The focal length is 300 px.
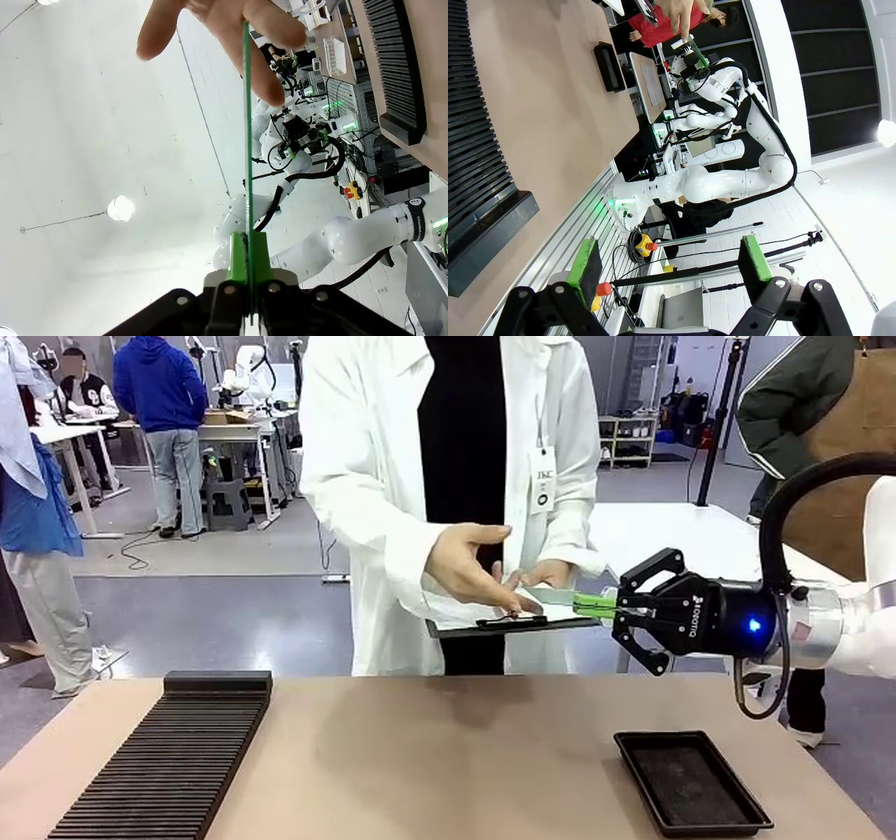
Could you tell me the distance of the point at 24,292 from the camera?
12.133 ft

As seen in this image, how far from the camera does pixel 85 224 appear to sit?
17.793 feet

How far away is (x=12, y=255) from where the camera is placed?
3.717 m

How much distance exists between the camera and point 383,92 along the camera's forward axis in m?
0.720

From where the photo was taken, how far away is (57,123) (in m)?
5.092

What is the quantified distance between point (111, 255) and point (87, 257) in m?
0.532

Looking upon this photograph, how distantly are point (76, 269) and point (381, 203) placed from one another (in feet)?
17.093

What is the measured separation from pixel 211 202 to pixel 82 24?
13.715 ft

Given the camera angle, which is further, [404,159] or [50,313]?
[50,313]

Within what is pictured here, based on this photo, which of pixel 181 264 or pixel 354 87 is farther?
pixel 181 264

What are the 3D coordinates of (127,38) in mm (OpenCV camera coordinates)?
(-1694, -2217, 4701)

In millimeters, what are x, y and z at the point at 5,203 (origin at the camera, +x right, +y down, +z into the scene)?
(-3449, 568, 3846)

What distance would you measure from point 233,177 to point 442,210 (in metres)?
5.090

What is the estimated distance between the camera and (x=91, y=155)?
540.5 cm

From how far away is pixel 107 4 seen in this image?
4442 mm

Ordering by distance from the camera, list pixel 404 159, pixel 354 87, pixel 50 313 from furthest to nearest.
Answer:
pixel 50 313 → pixel 404 159 → pixel 354 87

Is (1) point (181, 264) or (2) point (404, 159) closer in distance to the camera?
(2) point (404, 159)

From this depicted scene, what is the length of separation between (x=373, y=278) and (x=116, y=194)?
188.82 inches

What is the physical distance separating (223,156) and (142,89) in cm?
193.0

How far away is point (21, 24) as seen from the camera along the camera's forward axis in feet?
13.615

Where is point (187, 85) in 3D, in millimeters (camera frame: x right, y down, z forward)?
(-638, -1417, 5054)

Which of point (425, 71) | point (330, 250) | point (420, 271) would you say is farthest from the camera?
point (420, 271)

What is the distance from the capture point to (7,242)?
368.7 centimetres
